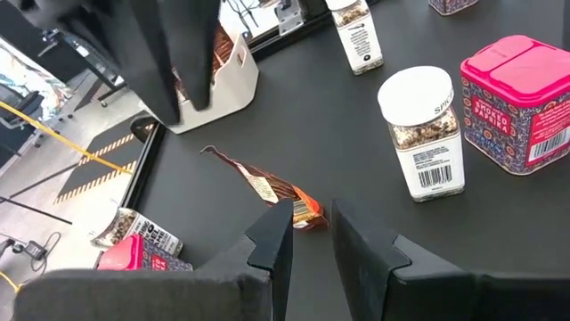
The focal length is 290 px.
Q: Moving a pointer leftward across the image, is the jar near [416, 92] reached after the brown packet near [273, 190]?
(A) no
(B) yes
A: (A) no
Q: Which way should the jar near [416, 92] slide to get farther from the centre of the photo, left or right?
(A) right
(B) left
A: (A) right
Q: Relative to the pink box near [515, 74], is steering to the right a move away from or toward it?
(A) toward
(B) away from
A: (A) toward
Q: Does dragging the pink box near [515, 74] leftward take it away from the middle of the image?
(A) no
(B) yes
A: (A) no
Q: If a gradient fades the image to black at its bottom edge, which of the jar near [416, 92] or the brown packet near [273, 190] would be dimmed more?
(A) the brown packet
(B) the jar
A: (A) the brown packet
